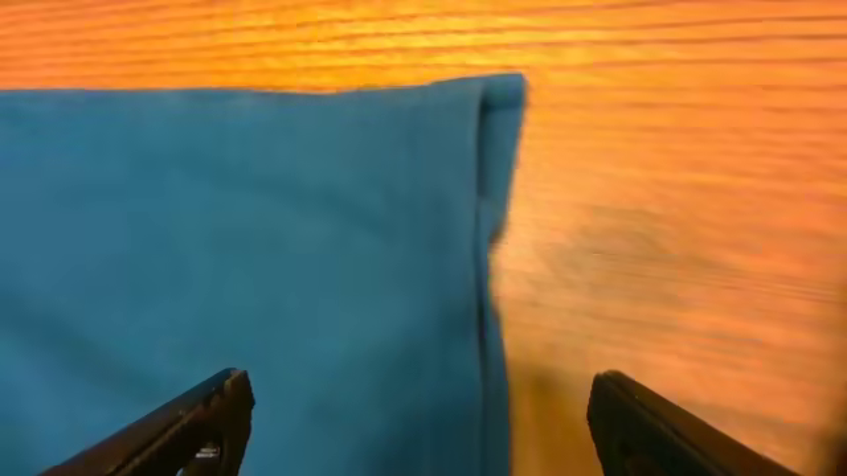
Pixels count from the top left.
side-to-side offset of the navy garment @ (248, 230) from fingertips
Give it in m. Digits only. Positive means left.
0.078
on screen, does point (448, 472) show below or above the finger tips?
below
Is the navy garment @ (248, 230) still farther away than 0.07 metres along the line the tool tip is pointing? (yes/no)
yes
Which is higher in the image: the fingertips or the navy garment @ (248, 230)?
the navy garment @ (248, 230)
